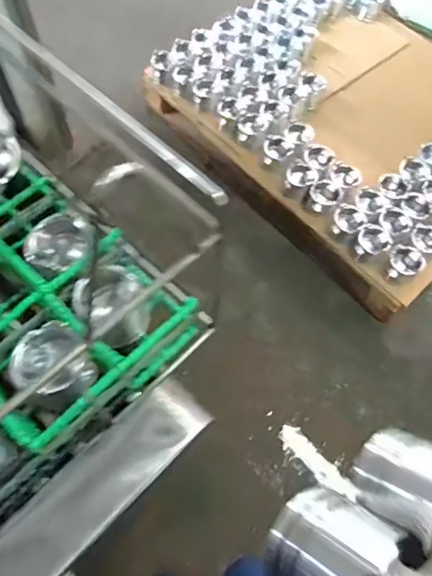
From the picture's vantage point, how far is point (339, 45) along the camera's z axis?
1.809 meters

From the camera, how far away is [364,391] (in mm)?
1404

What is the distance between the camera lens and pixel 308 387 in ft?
4.633

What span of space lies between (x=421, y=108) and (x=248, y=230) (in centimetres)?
77.0

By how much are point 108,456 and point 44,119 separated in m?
0.799

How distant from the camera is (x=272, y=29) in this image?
1.754 meters

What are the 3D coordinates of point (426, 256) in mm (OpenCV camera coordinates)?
(599, -91, 1369)

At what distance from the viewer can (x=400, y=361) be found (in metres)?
1.473

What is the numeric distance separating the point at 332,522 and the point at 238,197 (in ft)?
4.388

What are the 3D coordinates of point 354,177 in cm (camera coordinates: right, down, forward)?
(42.0, -33.3, 145.2)

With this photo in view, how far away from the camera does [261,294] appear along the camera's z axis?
1.466 m

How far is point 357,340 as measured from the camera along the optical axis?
4.944 ft

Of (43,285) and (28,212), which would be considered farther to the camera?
(28,212)

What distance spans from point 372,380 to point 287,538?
45.19 inches

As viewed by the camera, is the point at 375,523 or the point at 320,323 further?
the point at 320,323

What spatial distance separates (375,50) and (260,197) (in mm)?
780

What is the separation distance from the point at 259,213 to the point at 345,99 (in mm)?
562

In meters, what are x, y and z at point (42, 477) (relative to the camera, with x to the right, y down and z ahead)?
(-0.223, 0.243, 0.644)

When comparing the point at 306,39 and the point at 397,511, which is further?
the point at 306,39

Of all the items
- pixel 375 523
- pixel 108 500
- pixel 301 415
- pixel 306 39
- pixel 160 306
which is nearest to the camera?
pixel 375 523

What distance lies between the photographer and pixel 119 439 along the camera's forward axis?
0.636 meters

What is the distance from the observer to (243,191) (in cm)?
159.7

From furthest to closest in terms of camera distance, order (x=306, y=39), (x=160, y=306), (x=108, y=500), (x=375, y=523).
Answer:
(x=306, y=39), (x=160, y=306), (x=108, y=500), (x=375, y=523)
